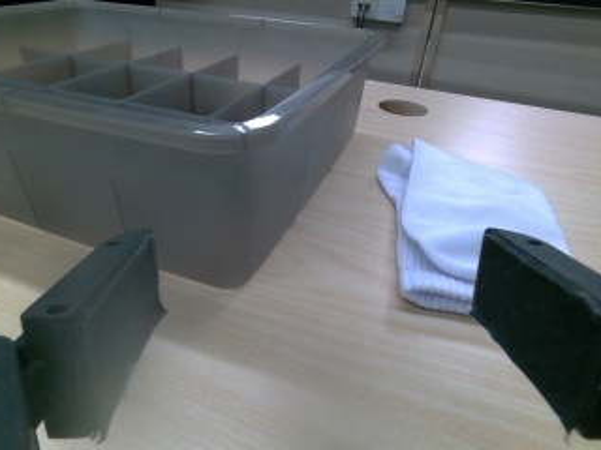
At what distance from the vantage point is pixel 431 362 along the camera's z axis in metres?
0.157

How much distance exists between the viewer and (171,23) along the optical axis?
1.169ft

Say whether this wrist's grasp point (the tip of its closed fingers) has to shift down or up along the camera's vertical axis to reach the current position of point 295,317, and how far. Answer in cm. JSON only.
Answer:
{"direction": "down", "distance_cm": 3.3}

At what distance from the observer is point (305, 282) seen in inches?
7.50

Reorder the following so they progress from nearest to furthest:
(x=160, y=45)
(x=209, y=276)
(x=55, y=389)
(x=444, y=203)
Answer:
(x=55, y=389) < (x=209, y=276) < (x=444, y=203) < (x=160, y=45)

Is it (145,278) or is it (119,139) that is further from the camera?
(119,139)

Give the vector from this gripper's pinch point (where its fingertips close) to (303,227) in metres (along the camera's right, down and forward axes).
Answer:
(-0.002, -0.005, 0.114)

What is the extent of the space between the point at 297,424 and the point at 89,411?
82mm

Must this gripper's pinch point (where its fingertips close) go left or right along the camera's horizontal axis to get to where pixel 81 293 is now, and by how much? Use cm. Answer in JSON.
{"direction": "left", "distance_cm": 4.1}

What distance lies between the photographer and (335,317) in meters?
0.173

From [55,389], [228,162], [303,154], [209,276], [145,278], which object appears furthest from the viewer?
[303,154]

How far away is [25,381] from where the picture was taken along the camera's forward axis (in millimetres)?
60

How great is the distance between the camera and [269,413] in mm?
136

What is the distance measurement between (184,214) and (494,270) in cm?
11.3

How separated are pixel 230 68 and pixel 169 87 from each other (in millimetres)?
82

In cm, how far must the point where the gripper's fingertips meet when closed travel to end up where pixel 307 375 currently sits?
6.1

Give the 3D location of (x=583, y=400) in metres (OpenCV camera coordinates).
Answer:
(0.045, 0.028, 0.068)

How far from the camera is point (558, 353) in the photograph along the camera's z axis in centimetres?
7.2

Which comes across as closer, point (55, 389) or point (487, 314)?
point (55, 389)

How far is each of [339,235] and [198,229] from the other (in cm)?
8.8

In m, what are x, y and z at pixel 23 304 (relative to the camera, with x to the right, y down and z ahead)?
(-0.117, 0.034, 0.166)

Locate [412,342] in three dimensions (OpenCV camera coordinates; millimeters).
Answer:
(44, 47, 165)

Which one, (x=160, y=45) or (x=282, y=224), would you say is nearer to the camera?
(x=282, y=224)

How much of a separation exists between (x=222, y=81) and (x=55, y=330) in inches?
9.94

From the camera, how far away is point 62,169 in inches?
6.64

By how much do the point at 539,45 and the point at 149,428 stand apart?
1410 millimetres

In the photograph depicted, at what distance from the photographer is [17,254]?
19.1cm
